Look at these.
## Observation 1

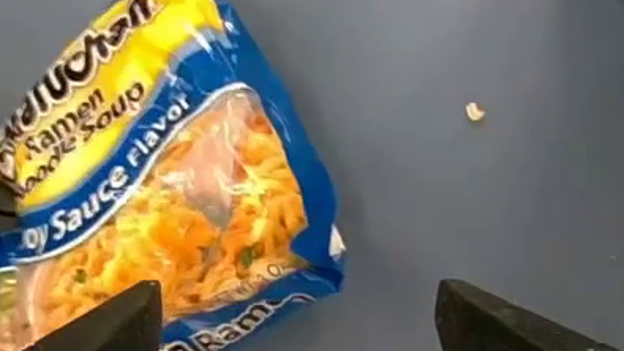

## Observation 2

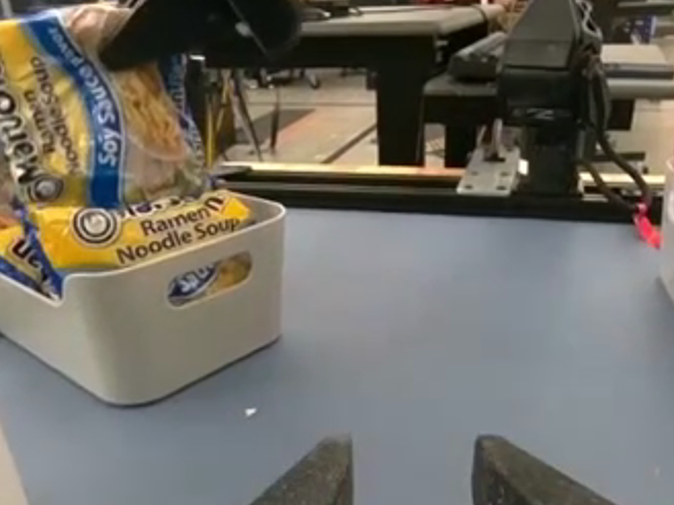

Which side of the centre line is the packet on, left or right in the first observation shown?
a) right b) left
b)
